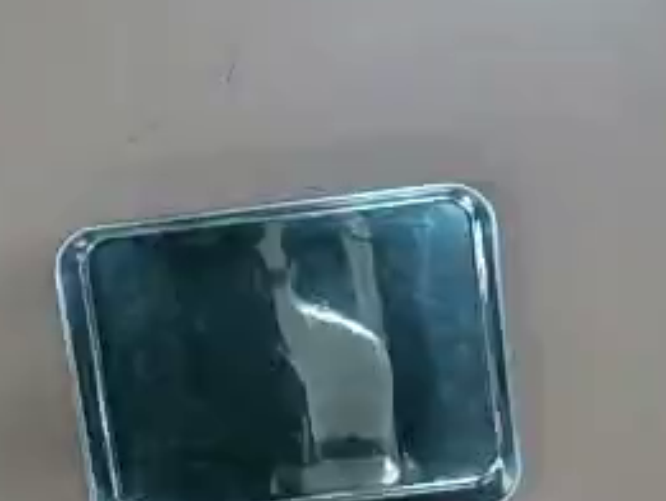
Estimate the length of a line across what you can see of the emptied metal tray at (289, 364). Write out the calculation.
Actual span ≈ 26.3 cm
Edges: (78, 387), (505, 344)
Apparent span = sqrt((505 - 78)^2 + (387 - 344)^2) = 429 px
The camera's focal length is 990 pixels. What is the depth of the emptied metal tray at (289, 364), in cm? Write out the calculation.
Depth = focal length * actual span / apparent span = 990 * 26.3 / 429 = 60.7 cm
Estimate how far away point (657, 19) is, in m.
0.589
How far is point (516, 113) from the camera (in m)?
0.596
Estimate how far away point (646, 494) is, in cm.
61.9
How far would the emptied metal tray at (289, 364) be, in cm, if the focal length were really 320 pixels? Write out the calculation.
Depth = focal length * actual span / apparent span = 320 * 26.3 / 429 = 19.6 cm
